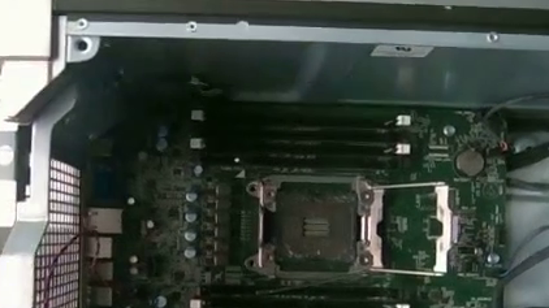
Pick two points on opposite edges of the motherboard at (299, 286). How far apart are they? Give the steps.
Actual span ≈ 29.7 cm
Edges: (91, 279), (491, 294)
Apparent span = sqrt((491 - 91)^2 + (294 - 279)^2) = 400 px
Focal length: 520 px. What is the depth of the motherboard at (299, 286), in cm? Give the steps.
Depth = focal length * actual span / apparent span = 520 * 29.7 / 400 = 38.6 cm
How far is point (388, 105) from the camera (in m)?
0.384
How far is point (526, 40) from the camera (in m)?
0.237
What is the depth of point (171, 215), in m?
0.383
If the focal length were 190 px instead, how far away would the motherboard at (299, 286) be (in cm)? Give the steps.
Depth = focal length * actual span / apparent span = 190 * 29.7 / 400 = 14.1 cm
